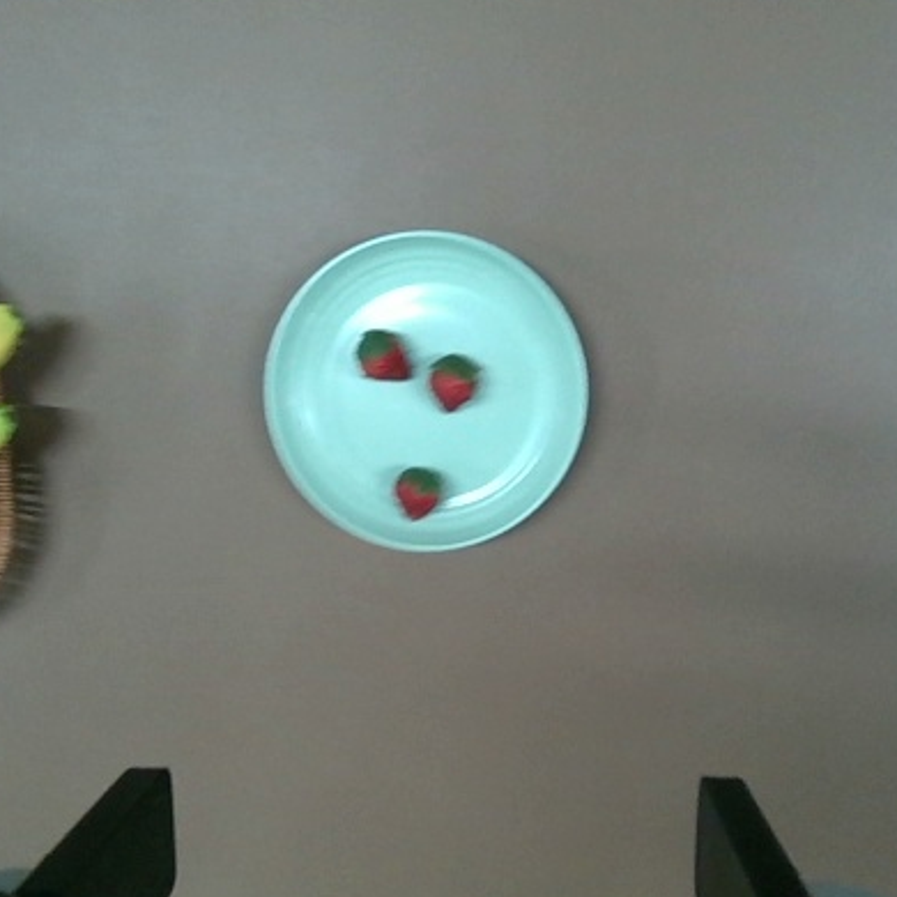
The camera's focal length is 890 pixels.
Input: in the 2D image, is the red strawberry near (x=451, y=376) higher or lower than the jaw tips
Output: Higher.
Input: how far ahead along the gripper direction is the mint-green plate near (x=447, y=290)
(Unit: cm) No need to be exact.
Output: 41
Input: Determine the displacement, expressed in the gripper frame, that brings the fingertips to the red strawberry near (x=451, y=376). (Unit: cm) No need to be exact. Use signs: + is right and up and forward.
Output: (-2, 10, 40)
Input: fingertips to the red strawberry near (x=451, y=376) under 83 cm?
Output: Yes.
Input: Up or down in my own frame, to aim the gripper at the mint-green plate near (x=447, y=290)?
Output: up
